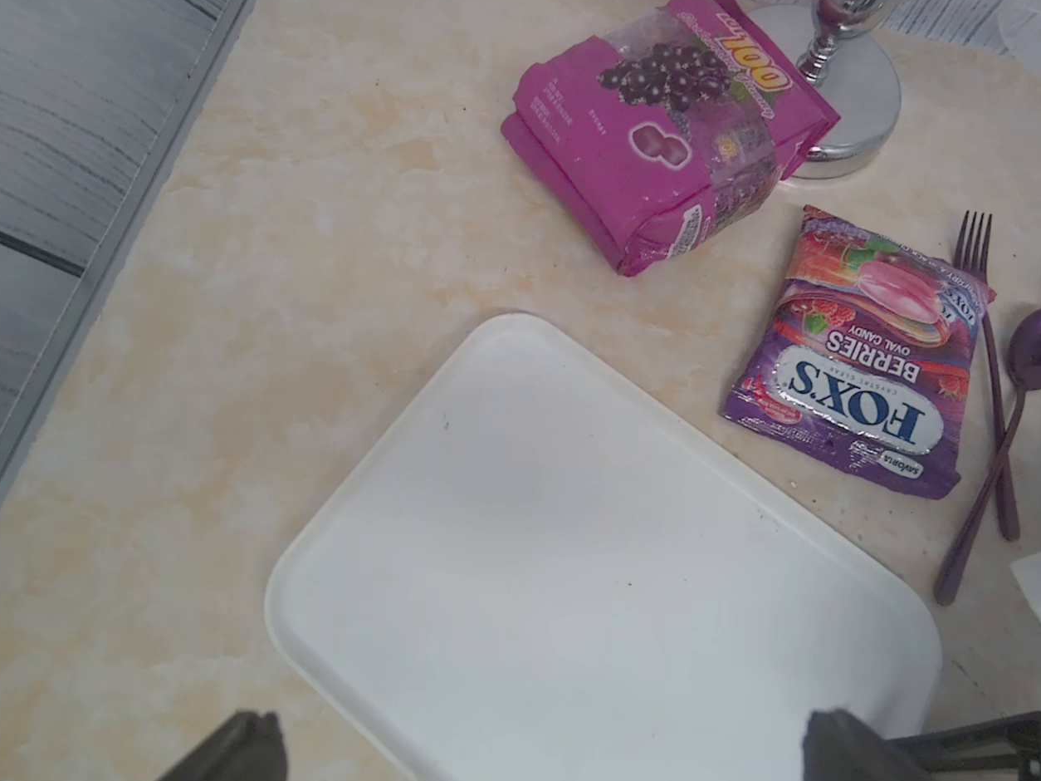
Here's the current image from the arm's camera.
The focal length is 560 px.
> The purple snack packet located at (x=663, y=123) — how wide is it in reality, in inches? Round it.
7
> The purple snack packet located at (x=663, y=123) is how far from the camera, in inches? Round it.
13
